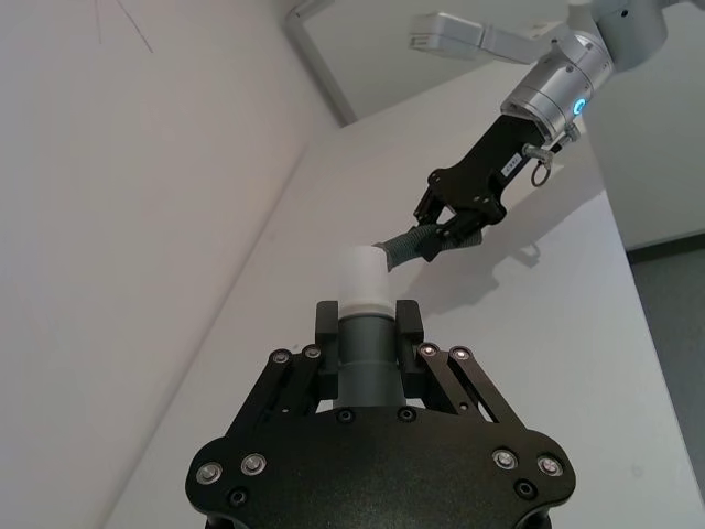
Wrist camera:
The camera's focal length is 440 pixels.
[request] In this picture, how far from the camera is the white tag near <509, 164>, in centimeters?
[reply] Somewhere near 35.1 cm.
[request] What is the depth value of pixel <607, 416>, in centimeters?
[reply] Roughly 25.6 cm from the viewpoint.
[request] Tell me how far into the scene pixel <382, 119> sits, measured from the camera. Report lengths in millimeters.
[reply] Roughly 787 mm.
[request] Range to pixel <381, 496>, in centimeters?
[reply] Approximately 9.5 cm.
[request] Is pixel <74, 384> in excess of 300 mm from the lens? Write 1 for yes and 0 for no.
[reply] 1
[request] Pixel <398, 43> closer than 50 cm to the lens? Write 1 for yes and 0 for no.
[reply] 0
